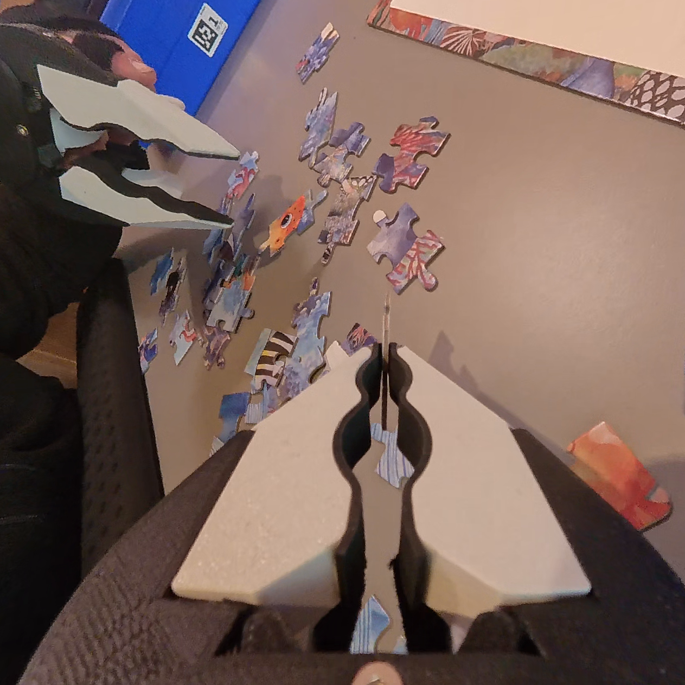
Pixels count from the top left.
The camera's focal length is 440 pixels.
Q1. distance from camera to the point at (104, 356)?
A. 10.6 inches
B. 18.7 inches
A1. B

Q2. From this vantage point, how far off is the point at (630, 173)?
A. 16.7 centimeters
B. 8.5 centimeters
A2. A

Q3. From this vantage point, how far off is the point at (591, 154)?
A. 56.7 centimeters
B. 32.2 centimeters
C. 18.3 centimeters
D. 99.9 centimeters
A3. C

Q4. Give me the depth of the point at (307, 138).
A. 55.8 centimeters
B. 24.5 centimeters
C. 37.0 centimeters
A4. C

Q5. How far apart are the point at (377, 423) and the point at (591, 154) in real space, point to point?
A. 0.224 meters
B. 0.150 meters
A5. B

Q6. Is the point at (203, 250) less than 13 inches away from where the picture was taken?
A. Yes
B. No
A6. B

